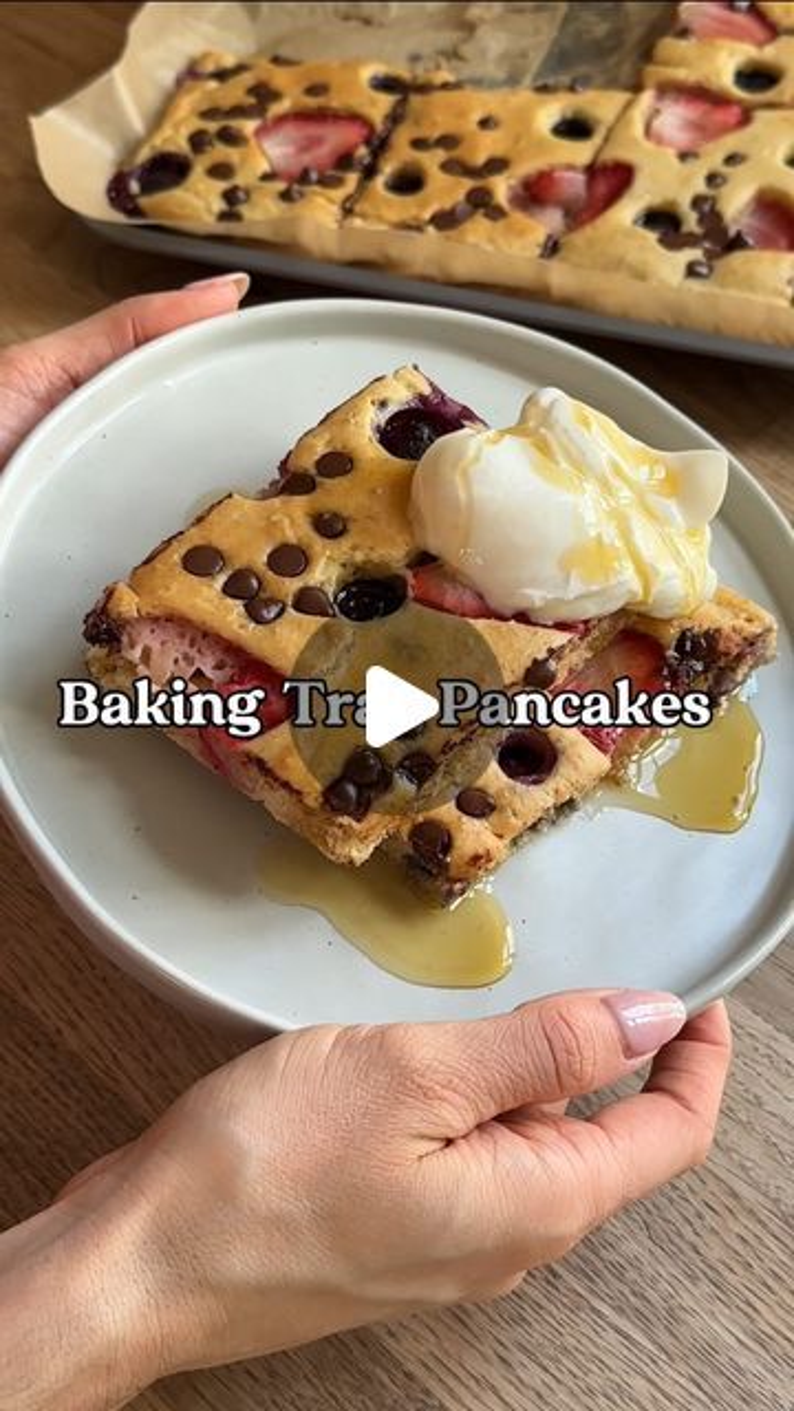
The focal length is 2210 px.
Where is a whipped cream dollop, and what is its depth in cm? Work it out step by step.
Location: (570, 514)
Endpoints: (413, 490), (709, 536)
Size in the image = sqrt((709 - 413)^2 + (536 - 490)^2) = 300 px
Actual size ≈ 6.8 cm
Distance = focal length * actual size / size in the image = 2210 * 6.8 / 300 = 50.1 cm
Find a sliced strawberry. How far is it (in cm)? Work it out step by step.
Location: (309, 142)
Endpoints: (263, 151), (371, 128)
Size in the image = sqrt((371 - 263)^2 + (151 - 128)^2) = 110 px
Actual size ≈ 3.4 cm
Distance = focal length * actual size / size in the image = 2210 * 3.4 / 110 = 68.3 cm
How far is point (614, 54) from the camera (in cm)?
72.4
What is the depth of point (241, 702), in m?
0.495
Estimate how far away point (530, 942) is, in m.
0.489
